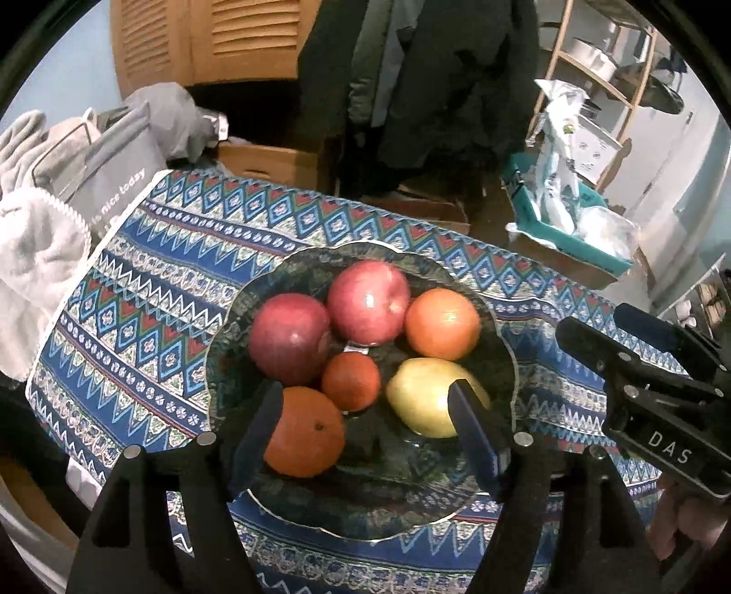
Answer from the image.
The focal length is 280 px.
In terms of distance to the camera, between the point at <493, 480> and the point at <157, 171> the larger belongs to the point at <157, 171>.
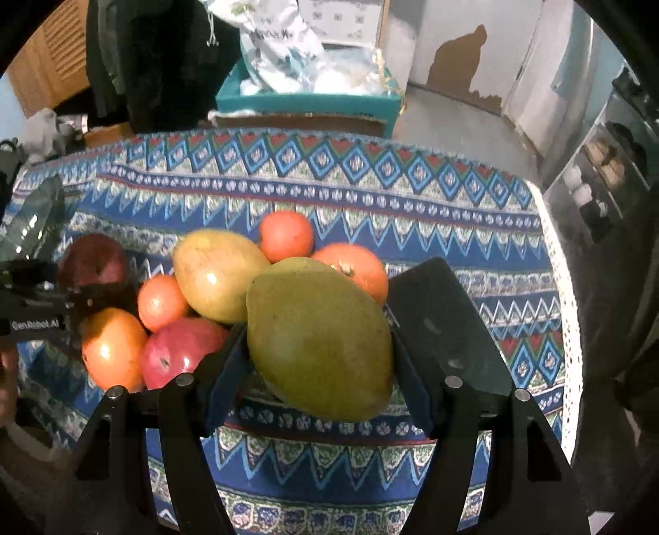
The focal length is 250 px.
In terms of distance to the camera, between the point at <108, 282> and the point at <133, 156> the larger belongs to the point at <133, 156>.
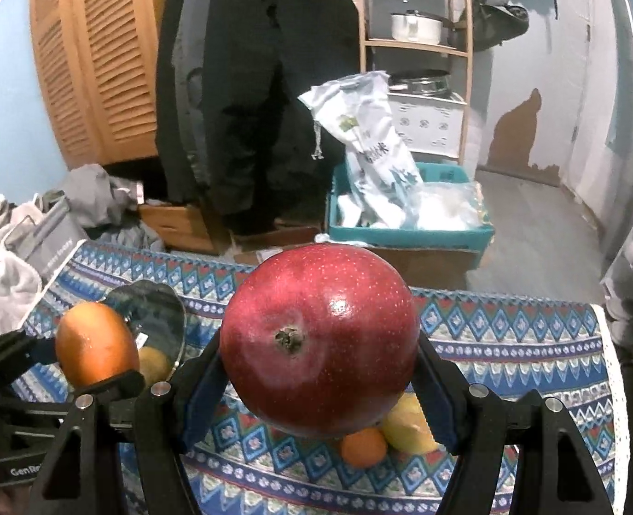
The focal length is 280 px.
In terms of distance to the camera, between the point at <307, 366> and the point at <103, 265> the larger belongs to the point at <103, 265>.
